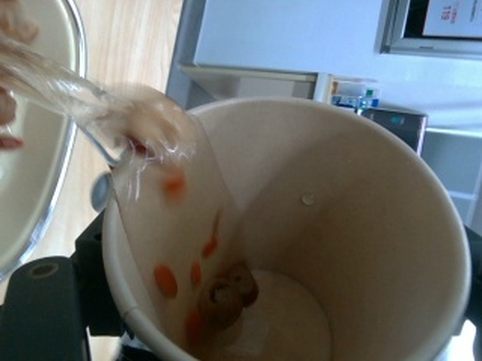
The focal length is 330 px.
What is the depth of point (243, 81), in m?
1.535
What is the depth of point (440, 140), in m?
1.874
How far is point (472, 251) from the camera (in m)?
0.071
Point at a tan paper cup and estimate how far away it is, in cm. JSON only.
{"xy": [321, 203], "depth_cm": 11.8}
